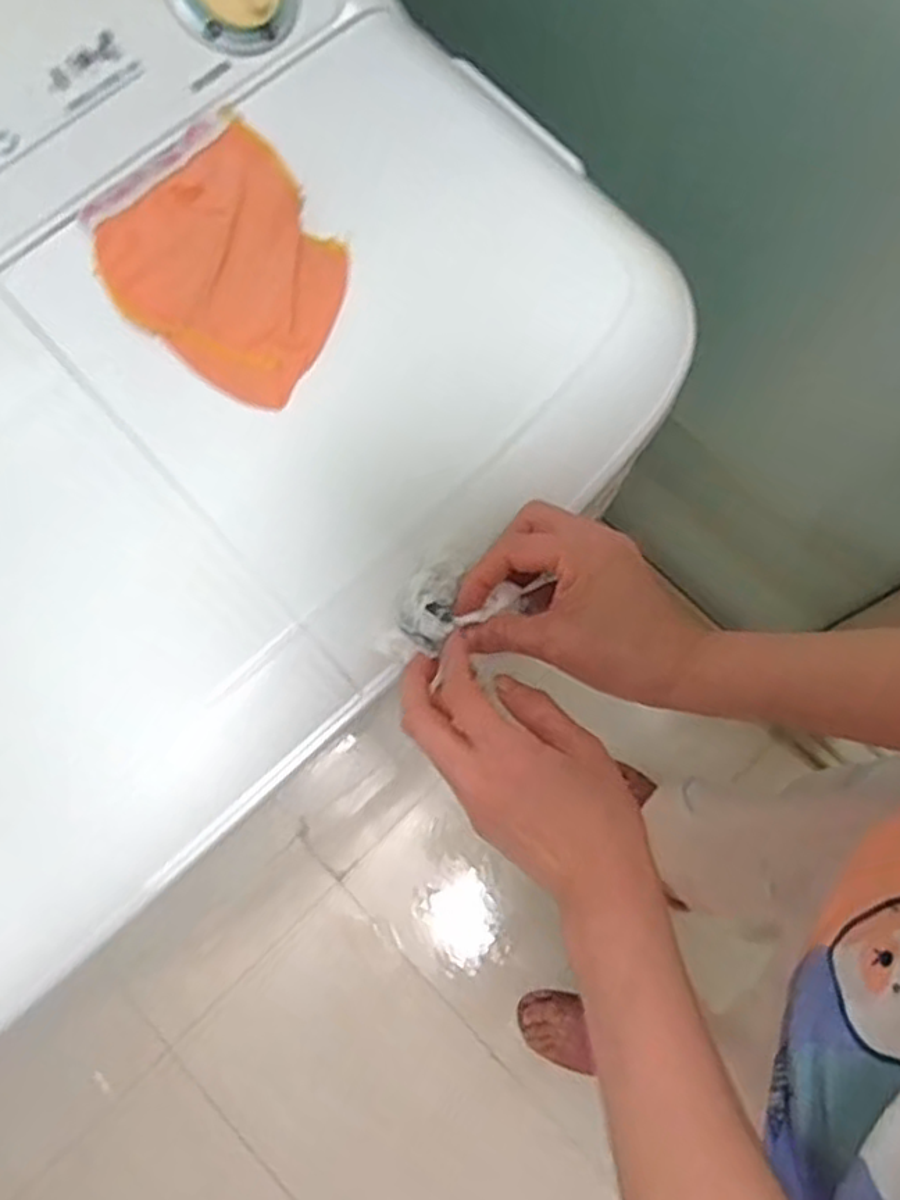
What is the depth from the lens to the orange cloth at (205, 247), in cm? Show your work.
Opposite edges: (125, 205), (283, 407)
Actual size across the view ≈ 13.9 cm
Apparent size = sqrt((283 - 125)^2 + (407 - 205)^2) = 256 px
Focal length ≈ 860 px
Distance = focal length * actual size / apparent size = 860 * 13.9 / 256 = 46.7 cm
